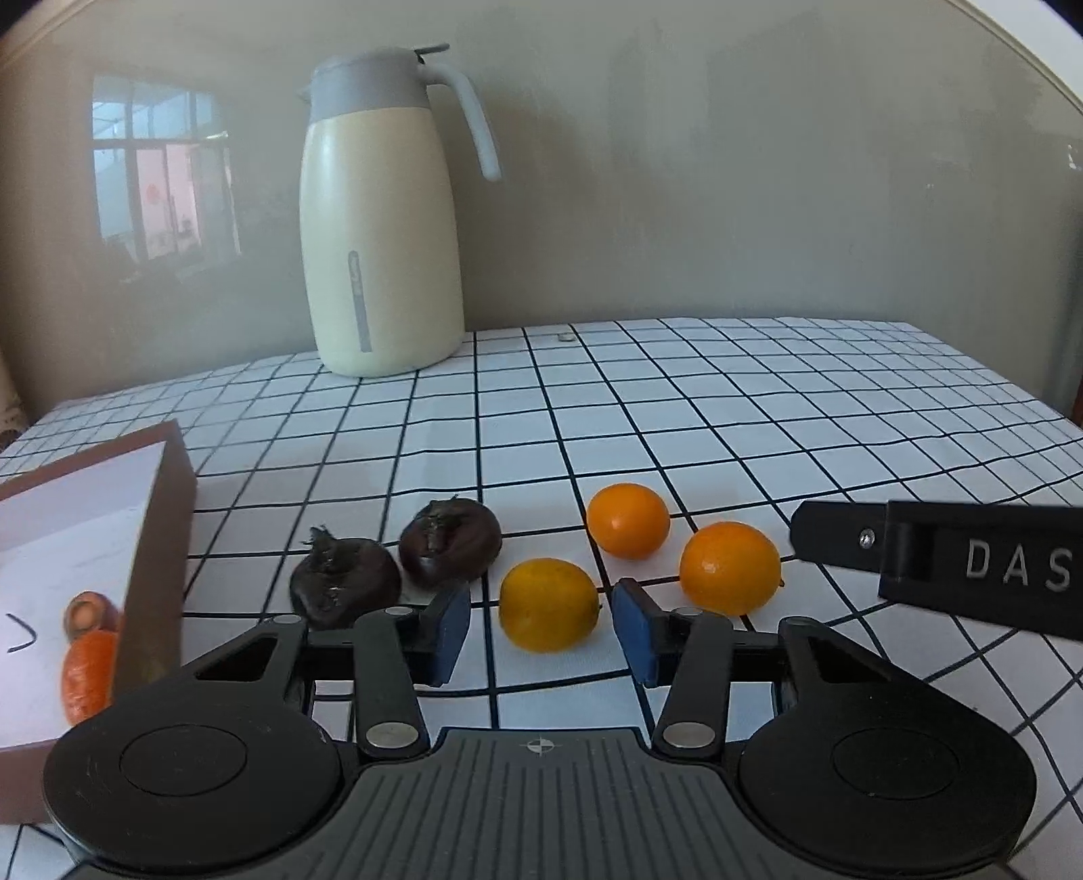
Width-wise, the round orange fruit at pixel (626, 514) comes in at 1.3 inches.
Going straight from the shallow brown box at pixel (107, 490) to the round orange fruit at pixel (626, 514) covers 11.5 inches.
